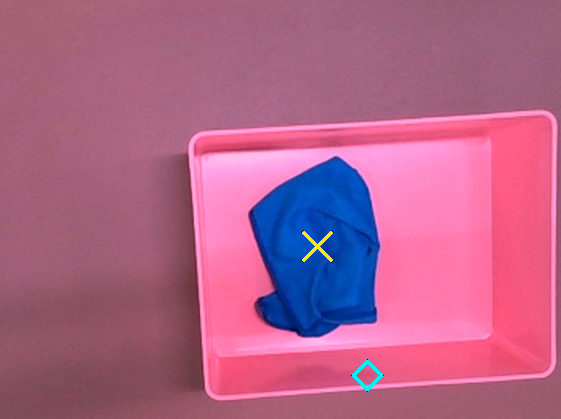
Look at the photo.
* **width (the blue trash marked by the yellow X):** 11.6 centimetres
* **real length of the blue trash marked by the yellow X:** 16.8 centimetres
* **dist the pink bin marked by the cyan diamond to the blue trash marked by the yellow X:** 13.5 centimetres
